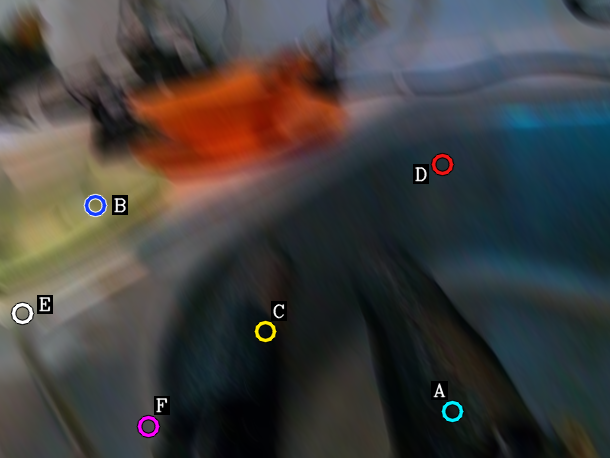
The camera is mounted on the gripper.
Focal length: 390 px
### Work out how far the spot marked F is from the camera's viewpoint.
4.8 in

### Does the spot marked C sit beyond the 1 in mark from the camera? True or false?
true

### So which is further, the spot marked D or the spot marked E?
the spot marked D

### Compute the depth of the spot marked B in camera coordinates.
11.7 in

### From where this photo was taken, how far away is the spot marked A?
2.2 in

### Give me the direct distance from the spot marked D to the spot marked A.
12.0 in

